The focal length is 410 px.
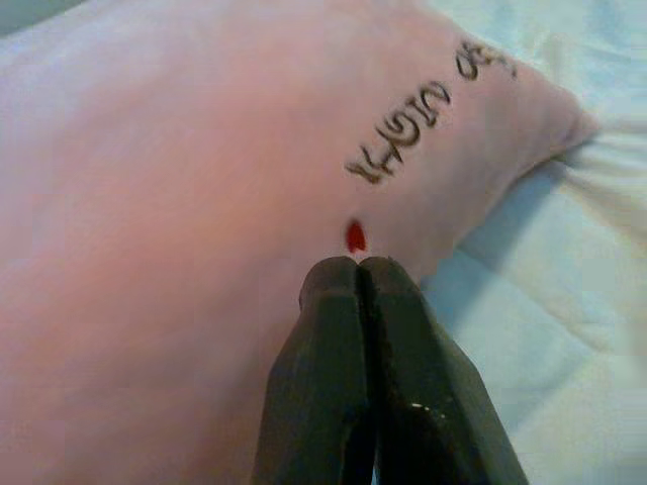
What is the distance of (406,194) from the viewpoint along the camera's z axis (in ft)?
0.548

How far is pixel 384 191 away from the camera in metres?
0.163

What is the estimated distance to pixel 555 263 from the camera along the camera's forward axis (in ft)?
0.661

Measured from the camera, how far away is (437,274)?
213 mm

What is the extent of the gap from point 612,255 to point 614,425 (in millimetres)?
78

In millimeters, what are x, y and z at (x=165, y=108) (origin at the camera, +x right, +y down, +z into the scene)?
(-62, -51, 160)

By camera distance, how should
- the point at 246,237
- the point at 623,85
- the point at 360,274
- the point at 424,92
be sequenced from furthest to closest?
the point at 623,85, the point at 424,92, the point at 246,237, the point at 360,274

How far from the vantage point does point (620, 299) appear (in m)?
0.183

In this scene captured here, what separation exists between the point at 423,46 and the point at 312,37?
5.5 cm

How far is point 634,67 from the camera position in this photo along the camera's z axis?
10.87 inches

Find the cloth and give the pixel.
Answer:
(172, 172)

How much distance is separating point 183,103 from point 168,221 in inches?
2.19

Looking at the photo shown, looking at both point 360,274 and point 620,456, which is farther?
point 620,456

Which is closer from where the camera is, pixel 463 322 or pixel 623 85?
pixel 463 322

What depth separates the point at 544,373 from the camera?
179 mm

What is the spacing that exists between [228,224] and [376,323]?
8.1 cm

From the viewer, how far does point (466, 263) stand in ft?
0.699

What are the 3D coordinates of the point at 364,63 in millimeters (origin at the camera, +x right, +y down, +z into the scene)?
(18, -80, 186)
